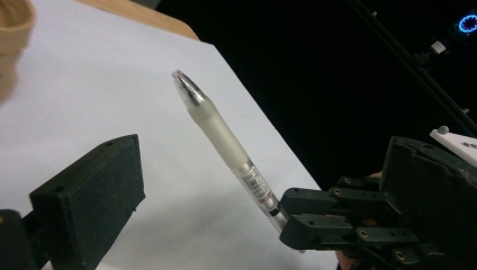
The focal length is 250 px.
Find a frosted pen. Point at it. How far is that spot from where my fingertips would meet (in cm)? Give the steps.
Where the fingertips would meet: pixel (259, 151), depth ≈ 11.4 cm
Frosted pen: pixel (225, 135), depth ≈ 11.5 cm
Ahead = object depth - fingertip depth = 11.5 - 11.4 = 0.1 cm
Right of the fingertips ≈ -1.6 cm
Down from the fingertips ≈ -0.7 cm
Straight-line distance = √(ahead² + right² + down²) = √(0.1² + (-1.6)² + (-0.7)²) = 1.7 cm
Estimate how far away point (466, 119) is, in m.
0.854
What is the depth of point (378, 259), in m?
0.143
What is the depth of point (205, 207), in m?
0.264
